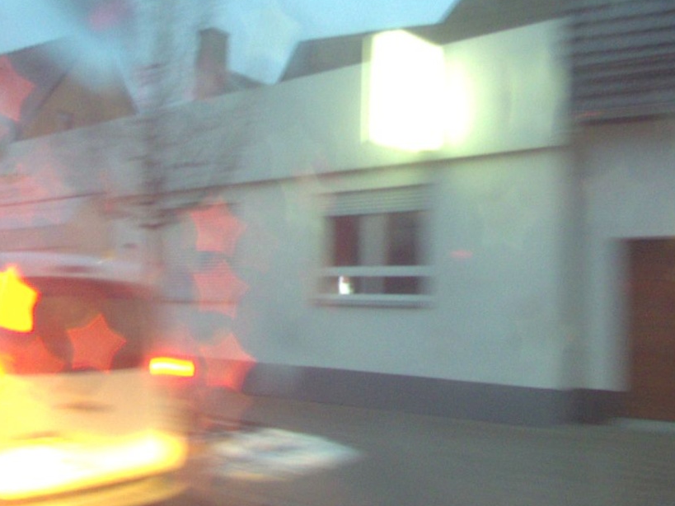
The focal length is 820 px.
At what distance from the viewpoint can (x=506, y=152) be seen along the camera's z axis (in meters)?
10.3

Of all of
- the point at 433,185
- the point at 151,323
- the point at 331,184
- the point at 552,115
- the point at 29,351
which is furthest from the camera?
the point at 331,184

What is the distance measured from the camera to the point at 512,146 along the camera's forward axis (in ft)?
33.5

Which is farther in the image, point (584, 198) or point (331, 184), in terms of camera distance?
point (331, 184)

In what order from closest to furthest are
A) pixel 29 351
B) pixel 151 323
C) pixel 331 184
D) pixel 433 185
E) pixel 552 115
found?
pixel 29 351
pixel 151 323
pixel 552 115
pixel 433 185
pixel 331 184

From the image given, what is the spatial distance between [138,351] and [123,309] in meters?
0.27

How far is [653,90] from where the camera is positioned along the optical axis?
9521 millimetres

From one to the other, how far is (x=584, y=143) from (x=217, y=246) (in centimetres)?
611

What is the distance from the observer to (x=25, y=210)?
16.3 metres

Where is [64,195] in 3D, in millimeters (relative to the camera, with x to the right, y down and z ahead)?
(-5532, -1125, 16253)

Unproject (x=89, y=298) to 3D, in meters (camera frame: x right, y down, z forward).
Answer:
(-1.50, 0.27, 4.85)

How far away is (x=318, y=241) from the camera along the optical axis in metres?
12.2

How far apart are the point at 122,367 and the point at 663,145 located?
7140 millimetres

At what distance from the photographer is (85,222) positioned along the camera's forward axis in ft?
48.8

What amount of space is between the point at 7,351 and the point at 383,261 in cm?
775

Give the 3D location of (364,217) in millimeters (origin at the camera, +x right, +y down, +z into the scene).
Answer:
(364, -478, 11831)

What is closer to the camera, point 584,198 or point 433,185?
point 584,198

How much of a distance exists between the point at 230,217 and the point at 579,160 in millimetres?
5681

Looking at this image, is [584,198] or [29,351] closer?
[29,351]

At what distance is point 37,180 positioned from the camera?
16809 mm

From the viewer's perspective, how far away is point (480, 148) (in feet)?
34.2

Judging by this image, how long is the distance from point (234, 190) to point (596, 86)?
578 cm

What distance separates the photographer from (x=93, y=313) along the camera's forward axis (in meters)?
4.84
